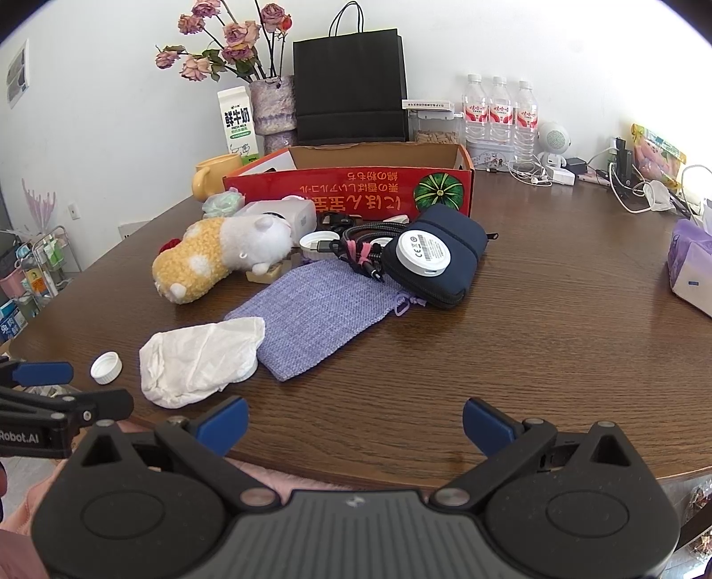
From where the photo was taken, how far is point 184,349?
21.3cm

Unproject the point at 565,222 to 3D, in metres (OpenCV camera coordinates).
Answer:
(0.300, -0.142, 0.391)

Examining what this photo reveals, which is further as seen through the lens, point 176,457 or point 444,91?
point 444,91

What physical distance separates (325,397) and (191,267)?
169 millimetres

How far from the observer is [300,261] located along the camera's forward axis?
322mm

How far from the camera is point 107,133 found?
0.87 m

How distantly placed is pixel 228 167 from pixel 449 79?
0.55m

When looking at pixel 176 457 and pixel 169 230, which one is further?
pixel 169 230

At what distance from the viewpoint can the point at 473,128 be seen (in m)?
0.64

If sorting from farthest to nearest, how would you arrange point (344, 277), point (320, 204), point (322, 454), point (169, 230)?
point (169, 230)
point (320, 204)
point (344, 277)
point (322, 454)

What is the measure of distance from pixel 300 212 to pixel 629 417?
352 millimetres

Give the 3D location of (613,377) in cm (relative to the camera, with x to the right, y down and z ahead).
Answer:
(18.0, 3.9, 17.9)

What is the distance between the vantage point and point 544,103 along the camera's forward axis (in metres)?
0.58

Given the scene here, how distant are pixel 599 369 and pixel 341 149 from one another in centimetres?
54.2

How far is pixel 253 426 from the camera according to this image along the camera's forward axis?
0.587ft

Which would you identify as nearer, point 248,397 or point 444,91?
point 248,397

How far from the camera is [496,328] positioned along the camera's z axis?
9.04 inches

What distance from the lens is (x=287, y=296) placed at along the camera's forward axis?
25.9cm

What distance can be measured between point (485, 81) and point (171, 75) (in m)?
0.93

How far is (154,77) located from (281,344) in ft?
3.77

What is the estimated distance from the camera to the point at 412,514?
5.0cm

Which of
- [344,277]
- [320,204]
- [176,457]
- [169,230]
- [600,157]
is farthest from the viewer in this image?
[600,157]

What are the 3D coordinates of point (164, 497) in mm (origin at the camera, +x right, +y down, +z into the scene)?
(-36, 33, 48)
